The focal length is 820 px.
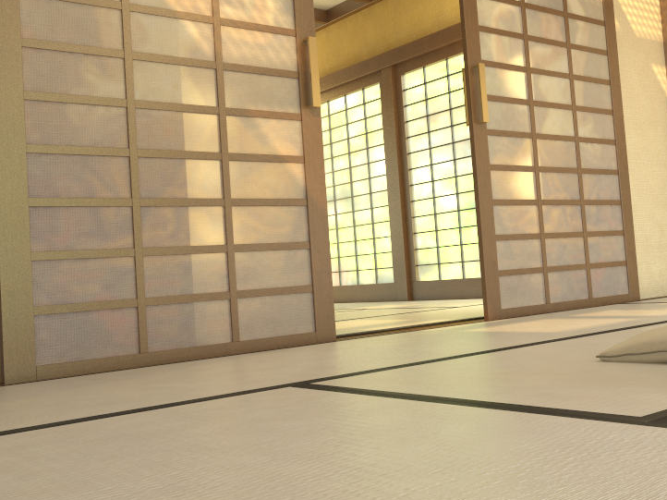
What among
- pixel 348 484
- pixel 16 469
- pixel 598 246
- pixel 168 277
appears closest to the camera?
pixel 348 484

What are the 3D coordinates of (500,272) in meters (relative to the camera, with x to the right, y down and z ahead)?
(0.84, 0.11, 4.11)

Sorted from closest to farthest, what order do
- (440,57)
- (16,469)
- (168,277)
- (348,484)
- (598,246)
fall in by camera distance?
(348,484) < (16,469) < (168,277) < (598,246) < (440,57)

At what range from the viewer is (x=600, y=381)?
1752 millimetres

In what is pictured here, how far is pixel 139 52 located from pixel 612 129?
2.95 meters

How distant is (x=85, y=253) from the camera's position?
9.44 ft

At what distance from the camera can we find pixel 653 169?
519cm

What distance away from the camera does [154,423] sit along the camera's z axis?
65.5 inches

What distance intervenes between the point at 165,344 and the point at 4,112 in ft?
3.18

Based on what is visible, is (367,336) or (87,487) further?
(367,336)

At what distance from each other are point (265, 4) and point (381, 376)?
189cm

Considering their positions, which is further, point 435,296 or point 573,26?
point 435,296

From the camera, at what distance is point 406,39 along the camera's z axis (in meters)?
7.56

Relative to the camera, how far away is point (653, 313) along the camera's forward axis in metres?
3.61

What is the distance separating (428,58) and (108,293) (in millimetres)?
5059

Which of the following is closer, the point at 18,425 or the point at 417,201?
the point at 18,425

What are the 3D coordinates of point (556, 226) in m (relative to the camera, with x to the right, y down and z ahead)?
(1.22, -0.13, 4.41)

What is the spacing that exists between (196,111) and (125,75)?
0.98 feet

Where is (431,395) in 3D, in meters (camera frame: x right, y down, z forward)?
(0.21, 0.31, 1.75)

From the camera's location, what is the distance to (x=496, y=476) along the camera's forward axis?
3.39ft

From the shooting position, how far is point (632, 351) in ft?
6.60

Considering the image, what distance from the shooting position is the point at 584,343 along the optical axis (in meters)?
2.57

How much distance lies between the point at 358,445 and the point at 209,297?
6.33 ft
